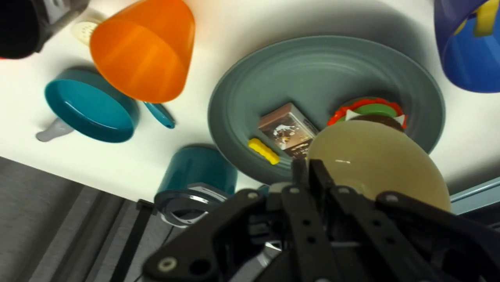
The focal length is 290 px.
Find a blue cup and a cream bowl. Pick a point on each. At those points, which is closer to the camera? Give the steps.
Blue cup: at (472, 70), depth ≈ 21.2 cm
Cream bowl: at (383, 160), depth ≈ 18.4 cm
Comparison: 18.4 < 21.2
Closer: cream bowl
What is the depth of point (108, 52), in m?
0.247
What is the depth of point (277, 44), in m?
0.237
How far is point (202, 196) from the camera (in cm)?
37.2
